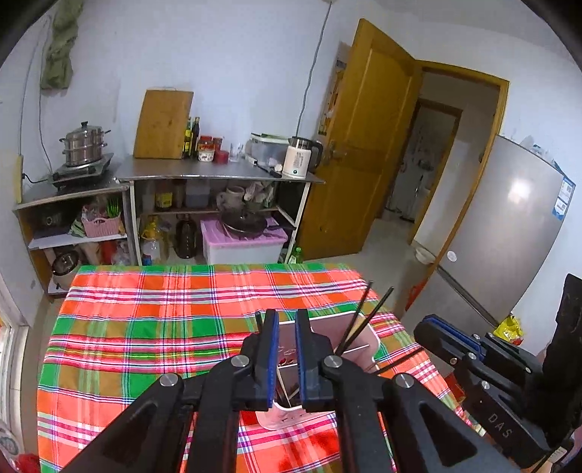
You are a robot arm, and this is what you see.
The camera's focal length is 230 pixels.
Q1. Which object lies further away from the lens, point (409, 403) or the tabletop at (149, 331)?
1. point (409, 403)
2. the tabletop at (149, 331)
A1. 2. the tabletop at (149, 331)

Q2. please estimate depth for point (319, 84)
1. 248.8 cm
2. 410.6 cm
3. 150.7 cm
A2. 3. 150.7 cm

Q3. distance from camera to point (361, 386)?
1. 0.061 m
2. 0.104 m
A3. 1. 0.061 m

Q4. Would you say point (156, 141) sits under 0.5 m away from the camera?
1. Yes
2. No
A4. 2. No

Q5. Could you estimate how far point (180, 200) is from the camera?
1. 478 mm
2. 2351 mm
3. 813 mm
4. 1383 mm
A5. 4. 1383 mm

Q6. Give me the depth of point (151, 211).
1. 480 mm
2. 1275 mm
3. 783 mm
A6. 2. 1275 mm

